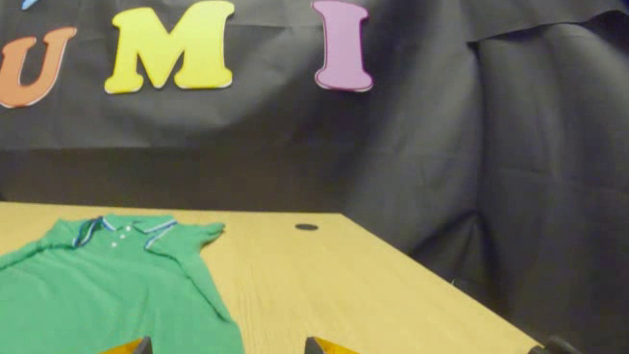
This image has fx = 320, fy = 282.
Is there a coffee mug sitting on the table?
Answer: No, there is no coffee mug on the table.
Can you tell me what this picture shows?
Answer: A green collared shirt lies spread out on a light wooden table, in front of a black backdrop with colourful letters on it, with the gripper's tips just visible at the bottom edge.
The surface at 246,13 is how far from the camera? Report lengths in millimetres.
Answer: 738 mm
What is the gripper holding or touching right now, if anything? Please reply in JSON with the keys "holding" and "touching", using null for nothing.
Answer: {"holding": null, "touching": null}
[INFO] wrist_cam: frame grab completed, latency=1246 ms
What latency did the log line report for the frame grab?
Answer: The log line reported a latency of 1246 ms.
